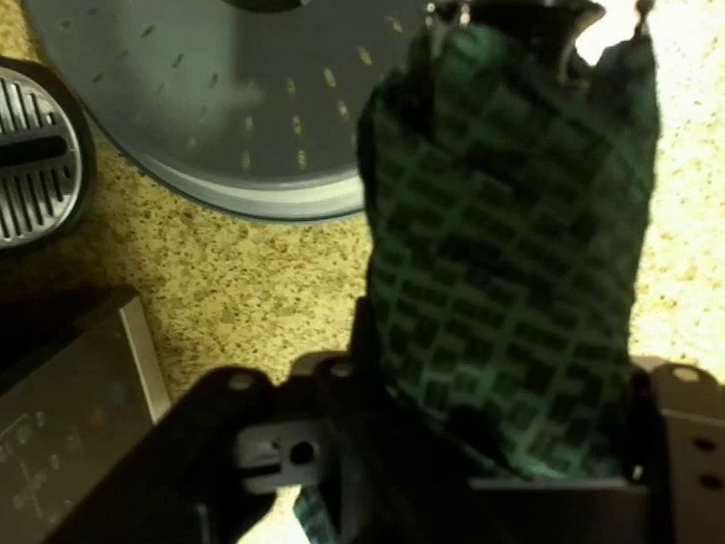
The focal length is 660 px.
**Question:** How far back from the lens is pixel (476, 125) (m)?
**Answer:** 0.104 m or so.

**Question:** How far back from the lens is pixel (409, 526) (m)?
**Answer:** 0.080 m or so.

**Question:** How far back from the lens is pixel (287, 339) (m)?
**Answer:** 0.384 m or so.

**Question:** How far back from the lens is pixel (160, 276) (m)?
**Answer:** 0.376 m or so.

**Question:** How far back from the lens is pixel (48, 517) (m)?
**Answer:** 0.238 m or so.

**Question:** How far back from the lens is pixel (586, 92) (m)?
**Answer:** 0.106 m or so.

